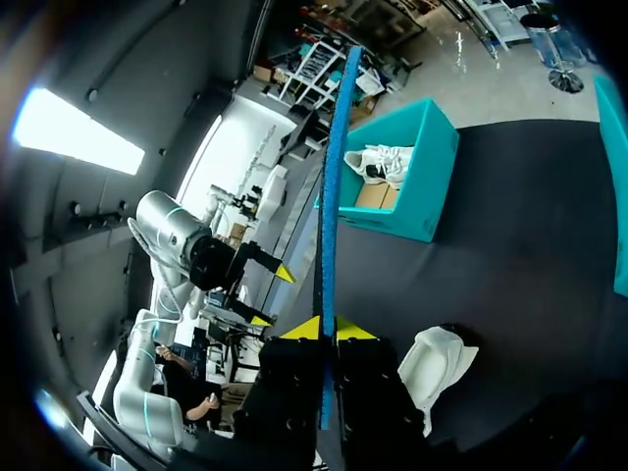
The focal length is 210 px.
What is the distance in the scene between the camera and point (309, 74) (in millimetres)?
2757

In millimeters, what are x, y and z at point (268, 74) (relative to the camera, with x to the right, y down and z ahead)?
(-1310, -3579, 3184)

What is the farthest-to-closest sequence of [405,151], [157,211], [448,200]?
[405,151] > [448,200] > [157,211]

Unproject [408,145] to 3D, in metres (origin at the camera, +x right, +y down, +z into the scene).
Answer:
(0.242, -0.293, 0.550)

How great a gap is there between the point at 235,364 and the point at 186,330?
3.96 metres

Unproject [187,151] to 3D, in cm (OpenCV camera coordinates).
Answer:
(-309.8, -196.5, 340.9)

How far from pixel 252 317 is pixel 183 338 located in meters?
5.67

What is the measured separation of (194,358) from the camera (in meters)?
1.88

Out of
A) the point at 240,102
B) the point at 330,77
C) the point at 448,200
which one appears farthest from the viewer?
the point at 240,102

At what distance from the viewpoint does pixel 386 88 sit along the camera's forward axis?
2.51 metres

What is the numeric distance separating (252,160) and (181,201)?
6.331 feet

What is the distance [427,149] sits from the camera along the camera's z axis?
1.135 feet

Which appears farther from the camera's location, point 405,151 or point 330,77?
point 330,77

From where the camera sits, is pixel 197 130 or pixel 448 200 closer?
pixel 448 200

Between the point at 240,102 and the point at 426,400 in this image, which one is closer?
the point at 426,400

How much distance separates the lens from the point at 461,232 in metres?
0.34

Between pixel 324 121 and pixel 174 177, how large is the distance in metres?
3.38

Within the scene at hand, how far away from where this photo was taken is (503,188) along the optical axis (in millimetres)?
277

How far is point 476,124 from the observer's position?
1144 millimetres

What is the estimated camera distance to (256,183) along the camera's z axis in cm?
383.8

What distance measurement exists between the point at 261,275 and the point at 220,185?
3464mm

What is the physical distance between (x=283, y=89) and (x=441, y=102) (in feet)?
11.40

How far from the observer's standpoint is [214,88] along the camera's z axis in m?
3.22
